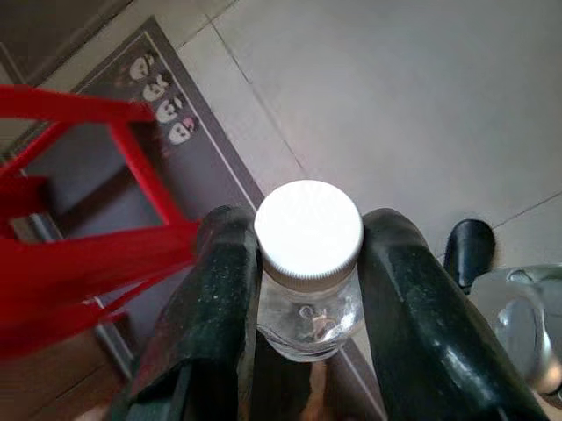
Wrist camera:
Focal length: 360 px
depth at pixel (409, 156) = 606 mm
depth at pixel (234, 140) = 685 mm
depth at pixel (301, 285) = 85 mm
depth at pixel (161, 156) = 726 mm
